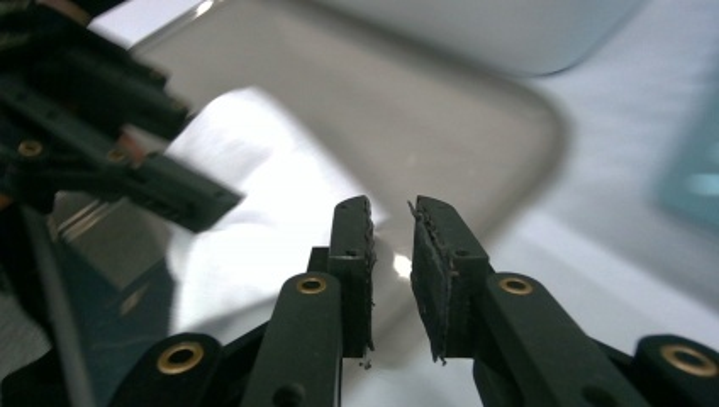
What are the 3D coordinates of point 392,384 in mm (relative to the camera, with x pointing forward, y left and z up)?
(123, -12, -60)

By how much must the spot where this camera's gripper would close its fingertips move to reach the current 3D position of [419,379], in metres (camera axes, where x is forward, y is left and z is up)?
(0.010, -0.012, -0.050)

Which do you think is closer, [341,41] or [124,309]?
[124,309]

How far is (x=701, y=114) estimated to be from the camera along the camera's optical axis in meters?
0.156

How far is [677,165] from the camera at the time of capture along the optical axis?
5.67 inches

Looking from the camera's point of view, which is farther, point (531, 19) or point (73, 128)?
point (531, 19)

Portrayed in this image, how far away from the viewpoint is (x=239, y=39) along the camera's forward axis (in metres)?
0.276

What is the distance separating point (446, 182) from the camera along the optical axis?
0.538ft

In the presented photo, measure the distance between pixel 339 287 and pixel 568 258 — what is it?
105 millimetres

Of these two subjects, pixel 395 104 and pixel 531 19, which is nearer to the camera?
pixel 531 19

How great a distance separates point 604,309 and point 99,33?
0.232 m

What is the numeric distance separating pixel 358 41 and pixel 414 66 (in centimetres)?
5.0

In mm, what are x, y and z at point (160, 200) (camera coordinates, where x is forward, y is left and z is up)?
(134, 72, 1)

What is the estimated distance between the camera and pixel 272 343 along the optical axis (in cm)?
5.5

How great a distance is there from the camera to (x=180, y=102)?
171mm

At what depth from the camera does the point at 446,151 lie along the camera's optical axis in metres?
0.173

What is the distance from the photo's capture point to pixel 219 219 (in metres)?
0.132

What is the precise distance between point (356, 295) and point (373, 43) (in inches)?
7.97

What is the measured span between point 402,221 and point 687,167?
0.356 feet

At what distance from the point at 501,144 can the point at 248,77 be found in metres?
0.169

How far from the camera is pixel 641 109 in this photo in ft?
0.539

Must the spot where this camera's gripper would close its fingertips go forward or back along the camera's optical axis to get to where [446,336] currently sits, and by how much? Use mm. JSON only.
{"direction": "back", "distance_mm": 38}

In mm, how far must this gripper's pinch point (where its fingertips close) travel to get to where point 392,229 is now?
44

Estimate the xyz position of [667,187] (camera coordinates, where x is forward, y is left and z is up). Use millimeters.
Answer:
(132, -112, 6)

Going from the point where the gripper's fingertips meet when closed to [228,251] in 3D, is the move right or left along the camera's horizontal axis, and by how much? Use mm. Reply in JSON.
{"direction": "left", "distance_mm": 52}

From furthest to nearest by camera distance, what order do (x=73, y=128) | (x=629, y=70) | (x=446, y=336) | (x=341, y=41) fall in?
(x=341, y=41) → (x=629, y=70) → (x=73, y=128) → (x=446, y=336)

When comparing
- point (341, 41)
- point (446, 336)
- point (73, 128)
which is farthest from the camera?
point (341, 41)
